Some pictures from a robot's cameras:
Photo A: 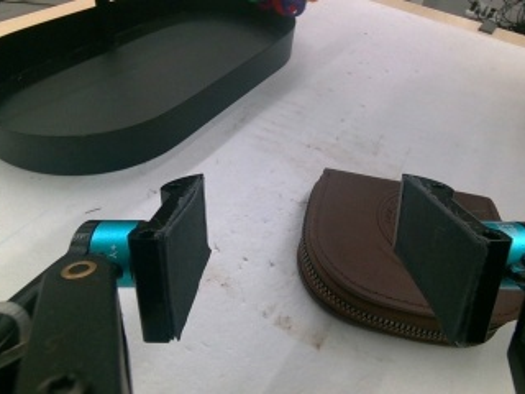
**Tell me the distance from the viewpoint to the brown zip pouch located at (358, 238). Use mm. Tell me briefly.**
Depth: 169 mm.

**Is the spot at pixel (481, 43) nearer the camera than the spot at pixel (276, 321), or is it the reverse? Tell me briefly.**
Should be the spot at pixel (276, 321).

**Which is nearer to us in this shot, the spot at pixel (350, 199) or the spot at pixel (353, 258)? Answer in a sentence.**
The spot at pixel (353, 258) sits closer.

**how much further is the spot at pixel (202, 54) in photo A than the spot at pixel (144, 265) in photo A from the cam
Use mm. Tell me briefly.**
by 262 mm

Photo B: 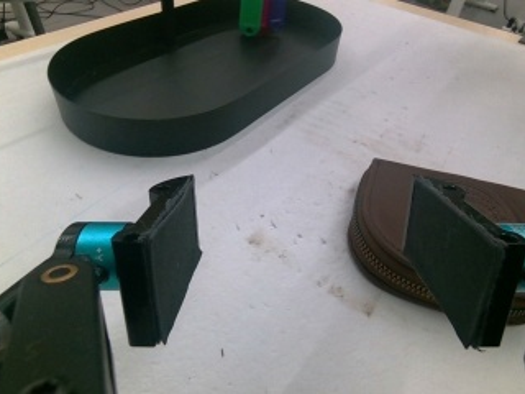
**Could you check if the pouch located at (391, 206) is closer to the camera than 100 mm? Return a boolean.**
false

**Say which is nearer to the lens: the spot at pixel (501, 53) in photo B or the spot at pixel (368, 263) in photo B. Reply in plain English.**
The spot at pixel (368, 263) in photo B, by the look of it.

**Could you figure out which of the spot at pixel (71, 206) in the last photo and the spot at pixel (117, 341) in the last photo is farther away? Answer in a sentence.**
The spot at pixel (71, 206) in the last photo is more distant.

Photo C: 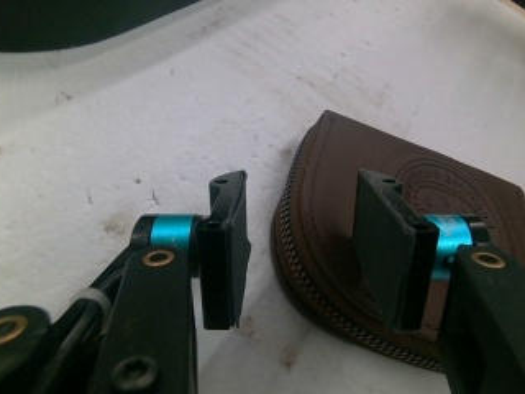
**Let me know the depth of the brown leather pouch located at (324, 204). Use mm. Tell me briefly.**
Estimated at 115 mm.

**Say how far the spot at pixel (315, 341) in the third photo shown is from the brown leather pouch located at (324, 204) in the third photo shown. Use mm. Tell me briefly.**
Around 46 mm, point to point.

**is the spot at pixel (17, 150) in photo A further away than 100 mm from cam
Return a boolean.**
true

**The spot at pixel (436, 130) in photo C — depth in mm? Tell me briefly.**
Close to 208 mm.

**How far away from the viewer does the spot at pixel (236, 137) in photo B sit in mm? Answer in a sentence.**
I'd say 265 mm.

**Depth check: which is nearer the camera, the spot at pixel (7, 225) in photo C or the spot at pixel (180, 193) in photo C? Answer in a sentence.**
It looks like the spot at pixel (7, 225) in photo C is nearer.

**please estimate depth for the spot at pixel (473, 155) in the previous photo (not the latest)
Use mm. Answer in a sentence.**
The camera is 273 mm from the spot at pixel (473, 155) in the previous photo (not the latest).

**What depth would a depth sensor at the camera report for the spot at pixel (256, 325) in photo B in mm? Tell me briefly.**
Approximately 164 mm.

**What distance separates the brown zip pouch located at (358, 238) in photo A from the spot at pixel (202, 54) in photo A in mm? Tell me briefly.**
Roughly 249 mm.

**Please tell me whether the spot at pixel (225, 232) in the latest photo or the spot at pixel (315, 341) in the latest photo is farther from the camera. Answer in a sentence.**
I'd go with the spot at pixel (315, 341) in the latest photo.

